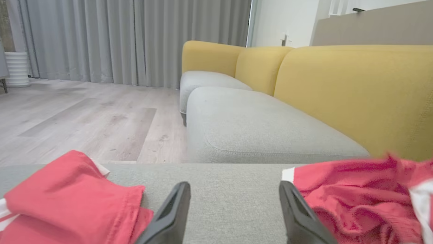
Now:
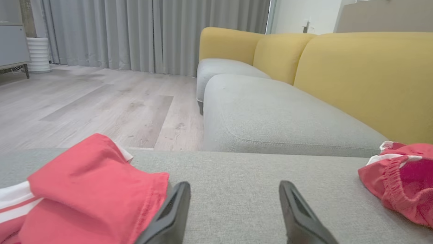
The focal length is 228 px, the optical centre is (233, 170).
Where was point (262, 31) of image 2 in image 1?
[243, 44]
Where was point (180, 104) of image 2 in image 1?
[163, 116]
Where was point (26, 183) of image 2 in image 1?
[2, 201]
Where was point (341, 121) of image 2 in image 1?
[316, 130]
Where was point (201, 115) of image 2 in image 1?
[184, 126]
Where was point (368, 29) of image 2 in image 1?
[341, 42]
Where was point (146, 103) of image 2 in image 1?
[129, 116]
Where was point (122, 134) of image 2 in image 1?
[104, 147]
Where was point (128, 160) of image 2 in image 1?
[104, 175]
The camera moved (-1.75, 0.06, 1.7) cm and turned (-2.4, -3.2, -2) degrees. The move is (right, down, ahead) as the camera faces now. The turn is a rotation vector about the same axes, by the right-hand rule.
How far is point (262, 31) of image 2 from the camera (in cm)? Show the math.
In image 1: (243, 44)
Lens distortion: small
Corrected for the turn = (243, 44) rotated by (2.4, 3.2, 2) degrees = (261, 31)
Parallax in x = 261 - 262 = -1 px, too small to triangulate
Depth ≈ 326.7 cm
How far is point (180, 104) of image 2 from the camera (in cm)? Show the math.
In image 1: (163, 116)
Lens distortion: small
Corrected for the turn = (163, 116) rotated by (2.4, 3.2, 2) degrees = (178, 105)
Parallax in x = 178 - 180 = -2 px, too small to triangulate
Depth ≈ 195.8 cm
